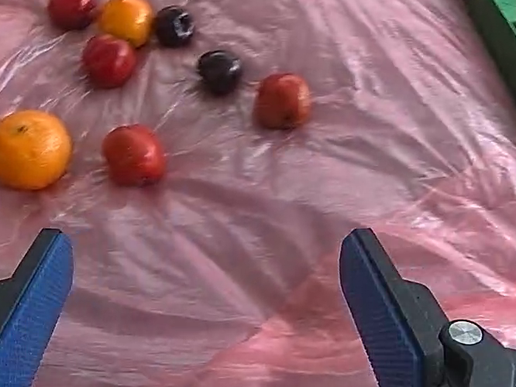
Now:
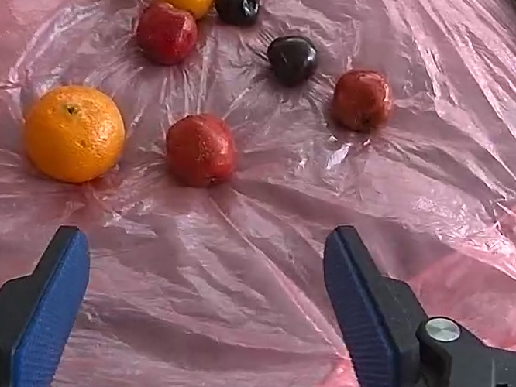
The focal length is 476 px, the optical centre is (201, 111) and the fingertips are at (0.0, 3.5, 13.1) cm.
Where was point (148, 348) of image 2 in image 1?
[81, 317]
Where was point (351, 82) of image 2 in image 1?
[269, 86]
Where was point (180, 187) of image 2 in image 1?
[118, 187]
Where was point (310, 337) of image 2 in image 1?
[225, 308]
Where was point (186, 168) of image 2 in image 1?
[119, 171]
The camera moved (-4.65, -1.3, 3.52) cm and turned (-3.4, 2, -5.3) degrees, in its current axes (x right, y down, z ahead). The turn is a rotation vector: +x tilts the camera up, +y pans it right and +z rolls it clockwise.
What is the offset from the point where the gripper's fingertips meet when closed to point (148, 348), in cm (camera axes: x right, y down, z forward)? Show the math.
In image 1: (81, 317)
Lens distortion: too large to triangulate
Depth by eye: about 15.7 cm
Right of the camera: about -1.9 cm
Down from the camera: about 8.6 cm
From the fingertips = (right, down, depth) - fingertips = (-1.9, 8.6, 15.7) - (0.0, 3.5, 13.1) = (-1.9, 5.1, 2.6) cm
Between the fingers? no
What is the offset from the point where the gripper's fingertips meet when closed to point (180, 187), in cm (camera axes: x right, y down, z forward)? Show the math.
In image 1: (118, 187)
Lens distortion: small
Corrected for the turn = (118, 187) rotated by (3.4, -2, 5.3) degrees = (96, 150)
Disparity in x = 96 - 180 = -84 px
Pixels from centre = 96 - 201 = -105 px
Depth = (focal length * move right - pixels from centre * move ahead) / disparity = (476 * (-4.65) - (-105) * 3.52) / (-84) = (-2213.4 - (-369.6)) / (-84) = -1843.8 / (-84) = 21.9 cm
Right of the camera = (x - centre x) * depth / focal length = (180 - 201) * 21.9 / 476 = -1.0 cm
Down from the camera = (y - centre y) * depth / focal length = (187 - 111) * 21.9 / 476 = 3.5 cm
From the fingertips = (right, down, depth) - fingertips = (-1.0, 3.5, 21.9) - (0.0, 3.5, 13.1) = (-1.0, 0.0, 8.8) cm
Between the fingers? no
